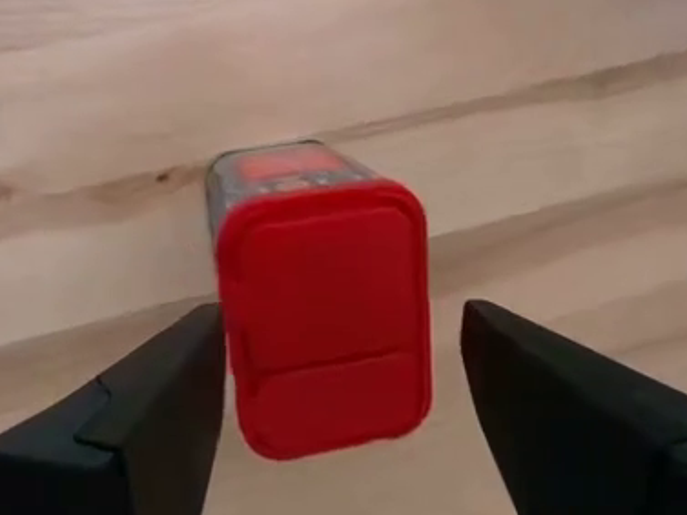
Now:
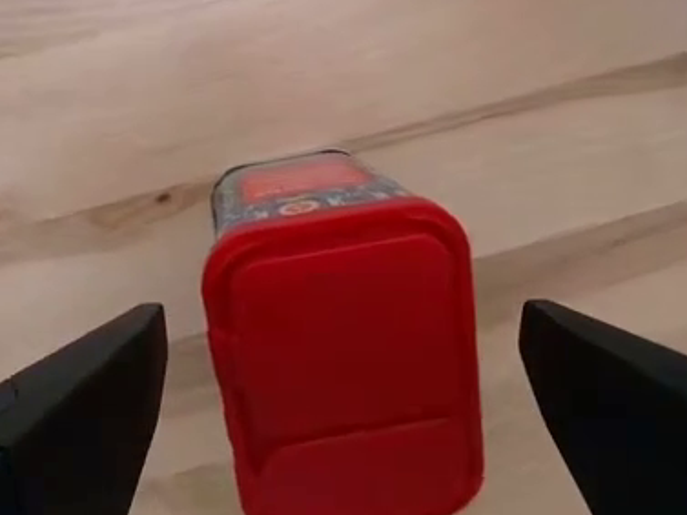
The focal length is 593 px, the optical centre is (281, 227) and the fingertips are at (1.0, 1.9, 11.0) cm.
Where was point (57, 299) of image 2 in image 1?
[64, 265]
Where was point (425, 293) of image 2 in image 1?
[390, 253]
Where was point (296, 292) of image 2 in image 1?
[291, 251]
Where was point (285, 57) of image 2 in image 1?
[270, 59]
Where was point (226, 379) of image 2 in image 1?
[233, 321]
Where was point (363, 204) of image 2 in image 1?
[345, 183]
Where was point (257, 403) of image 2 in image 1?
[257, 340]
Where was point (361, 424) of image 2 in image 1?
[337, 358]
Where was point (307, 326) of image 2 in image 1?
[299, 278]
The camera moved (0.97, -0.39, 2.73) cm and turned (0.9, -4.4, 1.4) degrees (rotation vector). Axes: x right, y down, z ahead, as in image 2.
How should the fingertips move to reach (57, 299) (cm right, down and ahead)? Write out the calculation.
Same point in image 1: (64, 265)
Lens distortion: small
Without the rotation = (64, 265) rotated by (-0.9, 4.4, -1.4) degrees = (115, 278)
Disparity in x = 115 − 57 = 58 px
Pixels from centre = 115 − 281 = -166 px
Depth = (focal length × move right − pixels from centre × move ahead) ÷ disparity = (593 × 0.97 − (-166) × 2.73) ÷ 58 = (575.21 − (-453.18)) ÷ 58 = 1028.39 ÷ 58 = 17.7 cm
Right of the camera = (x − centre x) × depth ÷ focal length = (57 − 281) × 17.7 ÷ 593 = -6.7 cm
Down from the camera = (y − centre y) × depth ÷ focal length = (299 − 227) × 17.7 ÷ 593 = 2.1 cm
Offset = (right, down, depth) − fingertips = (-6.7, 2.1, 17.7) − (1.0, 1.9, 11.0) = (-7.7, 0.2, 6.7) cm
Would closing now pinch that exact spot? no
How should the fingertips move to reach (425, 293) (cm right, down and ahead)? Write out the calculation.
Same point in image 1: (390, 253)
Lens distortion: small
Without the rotation = (390, 253) rotated by (-0.9, 4.4, -1.4) degrees = (439, 260)
Disparity in y = 260 − 293 = -33 px
Pixels from centre = 260 − 227 = 33 px
Depth = (focal length × move down − pixels from centre × move ahead) ÷ disparity = (593 × (-0.39) − 33 × 2.73) ÷ (-33) = (-231.27 − 90.09) ÷ (-33) = -321.36 ÷ (-33) = 9.7 cm
Right of the camera = (x − centre x) × depth ÷ focal length = (425 − 281) × 9.7 ÷ 593 = 2.4 cm
Down from the camera = (y − centre y) × depth ÷ focal length = (293 − 227) × 9.7 ÷ 593 = 1.1 cm
Offset = (right, down, depth) − fingertips = (2.4, 1.1, 9.7) − (1.0, 1.9, 11.0) = (1.4, -0.8, -1.3) cm
Would closing now pinch that exact spot? maybe
